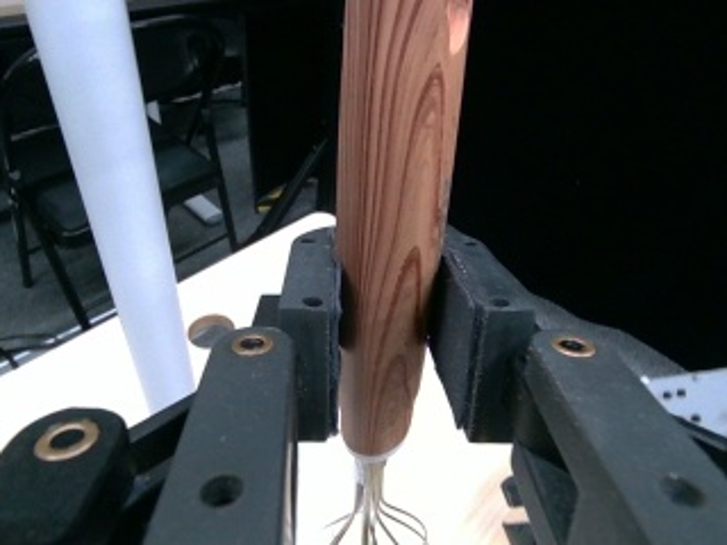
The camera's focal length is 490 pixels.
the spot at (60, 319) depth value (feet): 4.3
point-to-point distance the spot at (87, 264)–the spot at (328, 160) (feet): 2.7
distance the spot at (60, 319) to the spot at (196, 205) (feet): 1.9
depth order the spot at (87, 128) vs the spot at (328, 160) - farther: spot at (328, 160)
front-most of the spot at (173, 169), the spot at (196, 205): spot at (173, 169)
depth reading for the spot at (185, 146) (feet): 4.0
